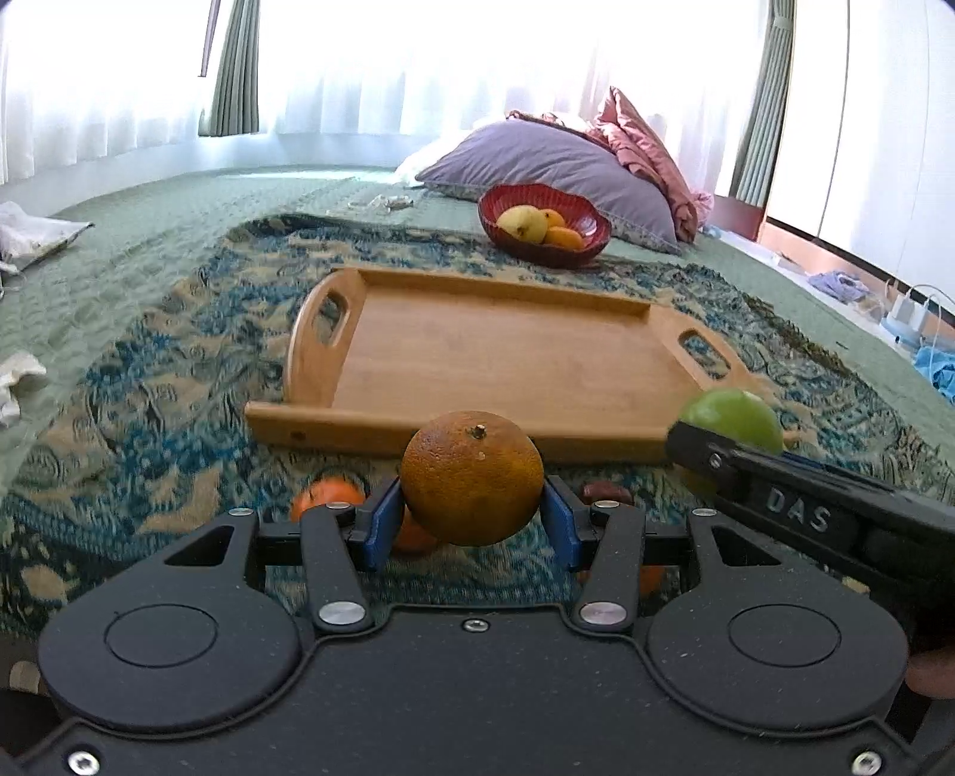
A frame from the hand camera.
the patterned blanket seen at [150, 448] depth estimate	8.2 in
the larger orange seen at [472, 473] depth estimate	5.1 in
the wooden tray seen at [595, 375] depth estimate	13.6 in
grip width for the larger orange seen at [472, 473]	1.8 in
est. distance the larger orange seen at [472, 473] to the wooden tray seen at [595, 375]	9.4 in
